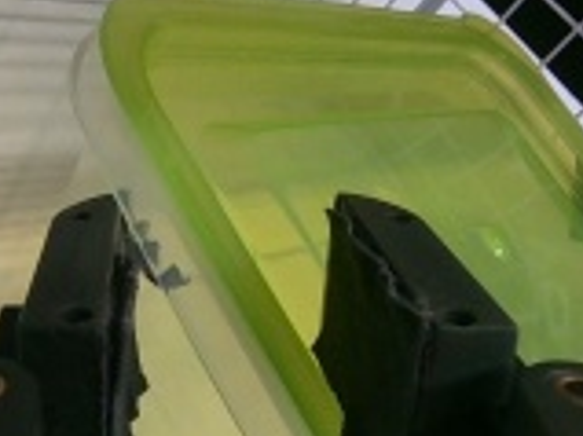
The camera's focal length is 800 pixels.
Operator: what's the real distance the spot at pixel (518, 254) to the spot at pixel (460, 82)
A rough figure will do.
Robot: 54 mm.
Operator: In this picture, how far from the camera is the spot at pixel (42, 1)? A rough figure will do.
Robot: 210 mm.
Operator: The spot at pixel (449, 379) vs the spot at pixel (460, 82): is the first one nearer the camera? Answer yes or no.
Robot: Yes.
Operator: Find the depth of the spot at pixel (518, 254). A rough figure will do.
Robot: 192 mm.
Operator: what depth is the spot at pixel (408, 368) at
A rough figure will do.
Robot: 78 mm.
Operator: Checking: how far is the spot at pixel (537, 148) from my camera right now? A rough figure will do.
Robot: 224 mm.
